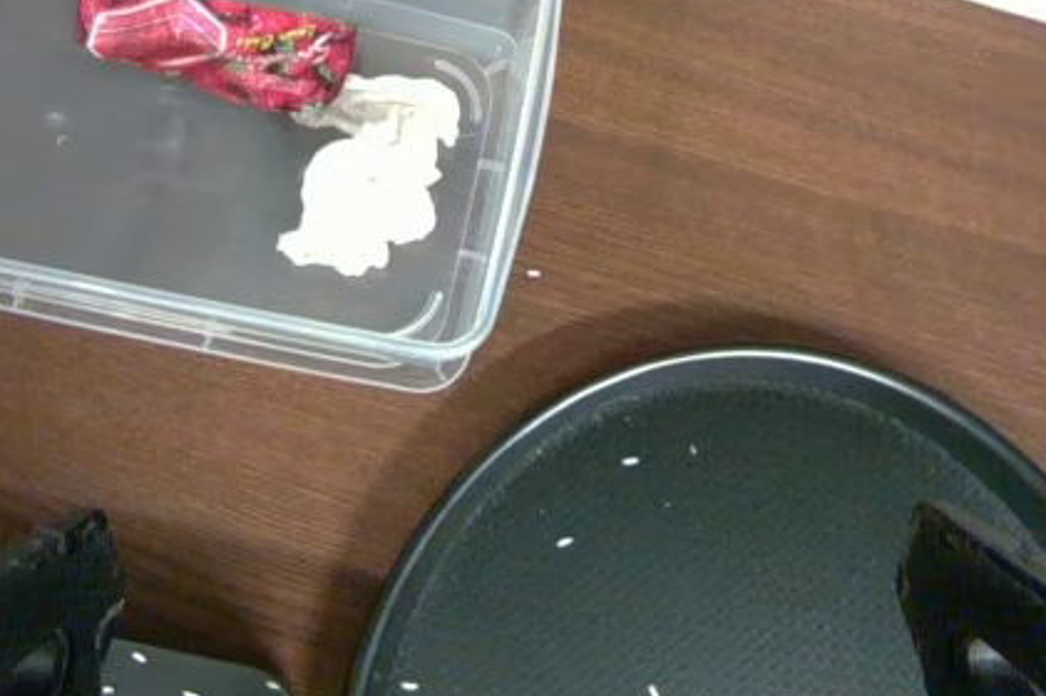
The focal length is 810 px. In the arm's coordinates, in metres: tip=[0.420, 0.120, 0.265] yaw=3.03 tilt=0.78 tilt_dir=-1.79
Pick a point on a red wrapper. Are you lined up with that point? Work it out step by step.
Red wrapper: pixel (262, 53)
Where the gripper would land if lowered straight down: (449, 532)
Error right in the picture ≈ -0.095 m
Error up in the picture ≈ 0.214 m
Picture right, in the arm's axes = (cos(yaw), sin(yaw)) = (cos(3.03), sin(3.03)) = (-0.994, 0.111)
Picture up, in the arm's axes = (-sin(yaw), cos(yaw)) = (-0.111, -0.994)
Move = error right * picture right + error up * picture up = -0.095 * (-0.994, 0.111) + 0.214 * (-0.111, -0.994) = (0.071, -0.223) m
New position = tip + move = (0.420, 0.120) + (0.071, -0.223) = (0.491, -0.103) m
Length of the move = sqrt(0.071^2 + (-0.223)^2) = 0.234 m
Lined up (within 0.02 m)? 0.234 >= 0.02, so no
